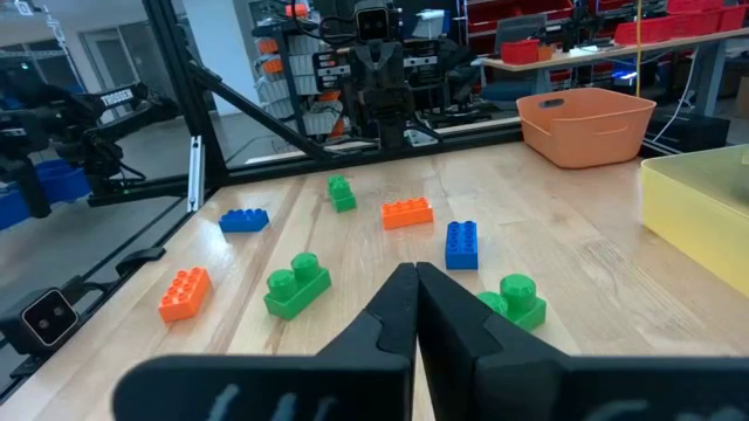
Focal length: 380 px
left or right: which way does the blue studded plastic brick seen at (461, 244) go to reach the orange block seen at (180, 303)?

Left.

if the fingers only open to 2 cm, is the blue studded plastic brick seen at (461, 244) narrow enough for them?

Nope.

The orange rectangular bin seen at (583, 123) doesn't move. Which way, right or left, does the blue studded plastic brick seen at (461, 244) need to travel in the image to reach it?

Right.

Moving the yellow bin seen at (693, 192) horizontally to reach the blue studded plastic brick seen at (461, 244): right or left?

Left.

